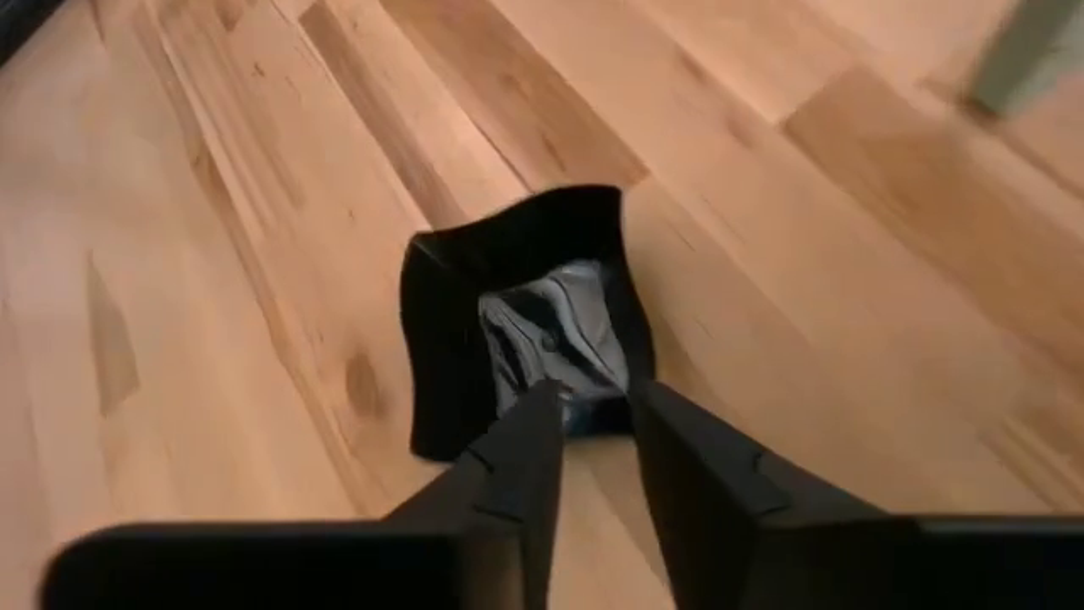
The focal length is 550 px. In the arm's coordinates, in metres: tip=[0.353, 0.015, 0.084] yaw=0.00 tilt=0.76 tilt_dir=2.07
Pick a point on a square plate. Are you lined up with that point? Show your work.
Square plate: pixel (517, 341)
Where the gripper would land if it went straight down: (694, 430)
Error right in the image ≈ -0.051 m
Error up in the image ≈ 0.029 m
Image right, in the arm's axes = (cos(yaw), sin(yaw)) = (cos(0.00), sin(0.00)) = (1.000, 0.000)
Image up, in the arm's axes = (-sin(yaw), cos(yaw)) = (0.000, 1.000)
Move = error right * image right + error up * image up = -0.051 * (1.000, 0.000) + 0.029 * (0.000, 1.000) = (-0.051, 0.029) m
New position = tip + move = (0.353, 0.015) + (-0.051, 0.029) = (0.302, 0.044) m
Length of the move = sqrt((-0.051)^2 + 0.029^2) = 0.059 m
Lined up (within 0.02 m)? 0.059 >= 0.02, so no
